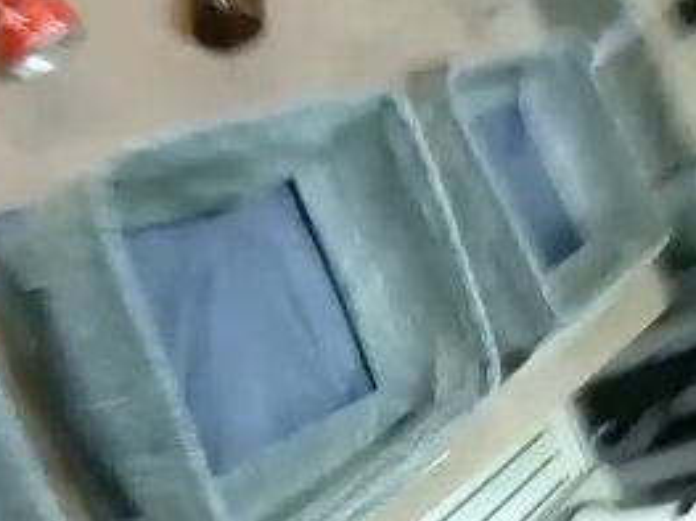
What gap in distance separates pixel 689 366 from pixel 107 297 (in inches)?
95.05

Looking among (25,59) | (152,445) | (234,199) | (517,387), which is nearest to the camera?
(152,445)

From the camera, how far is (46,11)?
54.3 cm

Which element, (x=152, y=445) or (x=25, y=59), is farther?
(x=25, y=59)

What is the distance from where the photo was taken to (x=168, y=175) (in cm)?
51.1

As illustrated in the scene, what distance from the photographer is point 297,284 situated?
2.152ft

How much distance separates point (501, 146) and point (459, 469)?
32.9cm

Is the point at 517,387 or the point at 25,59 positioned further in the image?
the point at 517,387

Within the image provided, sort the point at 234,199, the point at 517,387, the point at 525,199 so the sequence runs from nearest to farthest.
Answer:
1. the point at 234,199
2. the point at 517,387
3. the point at 525,199

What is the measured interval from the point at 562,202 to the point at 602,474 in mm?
353

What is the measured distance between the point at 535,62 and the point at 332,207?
0.347 m

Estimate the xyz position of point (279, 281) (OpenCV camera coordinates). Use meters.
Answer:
(-0.046, 0.014, 0.647)

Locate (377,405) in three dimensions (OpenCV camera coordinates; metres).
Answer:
(0.021, 0.100, 0.662)

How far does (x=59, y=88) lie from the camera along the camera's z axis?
1.913 ft

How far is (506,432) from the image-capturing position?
77.9cm

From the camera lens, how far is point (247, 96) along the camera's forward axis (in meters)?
0.697

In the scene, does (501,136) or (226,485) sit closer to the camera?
(226,485)

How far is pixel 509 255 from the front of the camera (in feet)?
2.413

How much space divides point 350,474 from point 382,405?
0.106 m

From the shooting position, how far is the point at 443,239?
25.95 inches

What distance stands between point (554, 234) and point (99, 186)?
1.923ft

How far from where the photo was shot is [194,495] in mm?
435

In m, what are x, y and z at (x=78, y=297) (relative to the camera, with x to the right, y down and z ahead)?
(-0.127, 0.016, 0.441)
